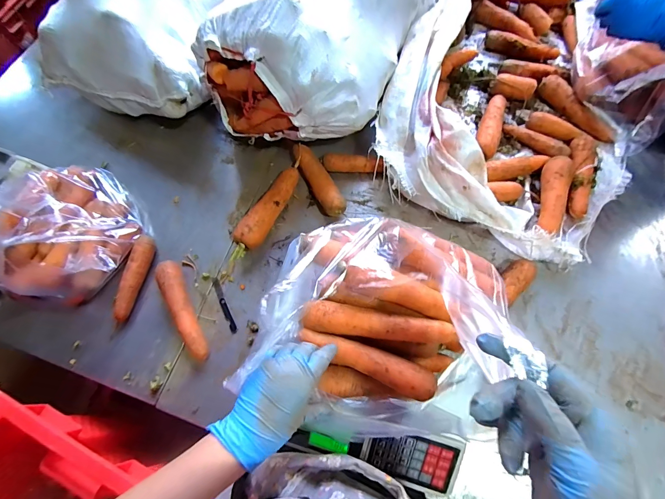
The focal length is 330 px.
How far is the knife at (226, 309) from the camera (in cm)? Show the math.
Edge pixels: (214, 278), (235, 333)
Actual size across the view: about 11.1 cm
Apparent size = sqrt((235 - 214)^2 + (333 - 278)^2) = 59 px
Depth = focal length * actual size / apparent size = 330 * 11.1 / 59 = 62.1 cm
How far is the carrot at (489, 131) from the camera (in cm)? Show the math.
Edge pixels: (499, 94), (486, 160)
Actual size across the view: about 14.4 cm
Apparent size = sqrt((499 - 486)^2 + (160 - 94)^2) = 67 px
Depth = focal length * actual size / apparent size = 330 * 14.4 / 67 = 70.9 cm
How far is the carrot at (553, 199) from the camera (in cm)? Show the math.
Edge pixels: (563, 155), (546, 232)
Actual size across the view: about 14.8 cm
Apparent size = sqrt((563 - 546)^2 + (232 - 155)^2) = 79 px
Depth = focal length * actual size / apparent size = 330 * 14.8 / 79 = 61.8 cm
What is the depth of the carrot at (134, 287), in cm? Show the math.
Edge pixels: (150, 236), (115, 323)
Actual size across the view: about 17.7 cm
Apparent size = sqrt((150 - 115)^2 + (323 - 236)^2) = 94 px
Depth = focal length * actual size / apparent size = 330 * 17.7 / 94 = 62.1 cm
